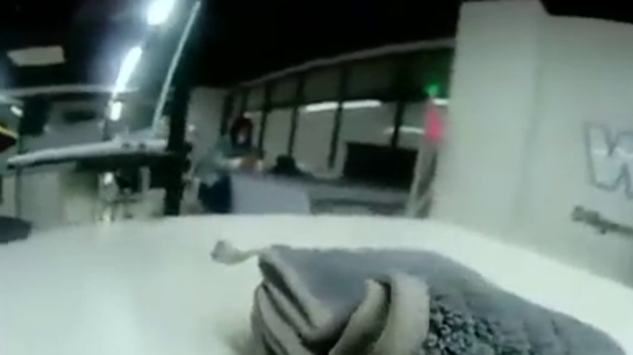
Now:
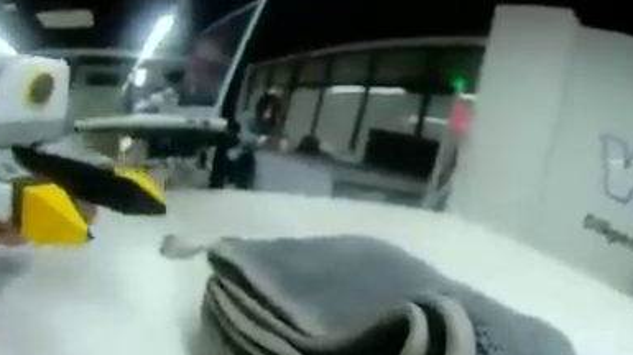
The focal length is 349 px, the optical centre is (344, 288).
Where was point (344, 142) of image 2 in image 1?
[322, 159]
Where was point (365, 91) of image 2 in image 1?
[339, 106]
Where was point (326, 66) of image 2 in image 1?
[298, 85]
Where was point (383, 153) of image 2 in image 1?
[361, 167]
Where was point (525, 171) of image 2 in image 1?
[507, 170]
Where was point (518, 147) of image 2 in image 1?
[498, 145]
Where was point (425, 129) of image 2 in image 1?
[400, 138]
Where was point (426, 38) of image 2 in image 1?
[395, 46]
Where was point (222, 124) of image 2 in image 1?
[160, 144]
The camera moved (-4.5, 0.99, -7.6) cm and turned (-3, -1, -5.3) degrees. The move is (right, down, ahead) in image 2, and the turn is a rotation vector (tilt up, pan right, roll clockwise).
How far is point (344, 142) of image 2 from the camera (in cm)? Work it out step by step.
Match in image 1: (322, 159)
Lens distortion: too large to triangulate
Depth by eye ≈ 425.9 cm
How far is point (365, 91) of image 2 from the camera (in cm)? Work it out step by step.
Match in image 1: (339, 106)
Lens distortion: too large to triangulate
Depth by eye ≈ 393.2 cm
